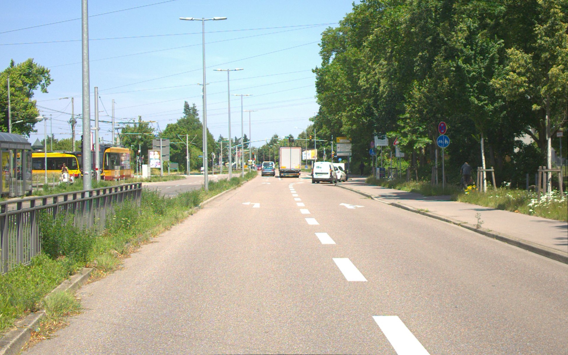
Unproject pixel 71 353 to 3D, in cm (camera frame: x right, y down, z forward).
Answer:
(-168, 143, 811)

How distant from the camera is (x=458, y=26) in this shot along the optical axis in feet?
172

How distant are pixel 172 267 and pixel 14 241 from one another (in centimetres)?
317

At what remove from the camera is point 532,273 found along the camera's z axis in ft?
46.5

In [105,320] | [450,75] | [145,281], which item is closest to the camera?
[105,320]

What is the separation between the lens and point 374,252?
1720cm

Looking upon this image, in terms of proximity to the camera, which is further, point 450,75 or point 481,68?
point 450,75

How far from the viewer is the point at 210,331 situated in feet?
30.0

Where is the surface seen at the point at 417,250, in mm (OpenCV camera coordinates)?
(2376, 1335, 17820)

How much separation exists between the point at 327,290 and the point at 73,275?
10.0 feet

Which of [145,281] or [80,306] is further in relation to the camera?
[145,281]

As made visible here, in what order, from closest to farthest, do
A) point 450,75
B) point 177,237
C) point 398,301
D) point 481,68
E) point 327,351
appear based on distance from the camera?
point 327,351
point 398,301
point 177,237
point 481,68
point 450,75

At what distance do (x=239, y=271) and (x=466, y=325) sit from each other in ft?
16.1

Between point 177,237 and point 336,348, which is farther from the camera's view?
point 177,237

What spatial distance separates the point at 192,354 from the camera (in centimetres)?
811

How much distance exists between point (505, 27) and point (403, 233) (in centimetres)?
2654

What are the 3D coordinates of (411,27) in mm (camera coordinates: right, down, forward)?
(8012, -8989, 62873)

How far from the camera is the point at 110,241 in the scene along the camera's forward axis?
15952mm

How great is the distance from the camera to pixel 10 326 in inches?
331

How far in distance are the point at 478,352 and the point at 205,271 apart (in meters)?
6.41

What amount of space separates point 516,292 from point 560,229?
1001 cm

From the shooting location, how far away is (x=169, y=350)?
8.27 m

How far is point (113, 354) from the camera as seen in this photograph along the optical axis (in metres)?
8.12
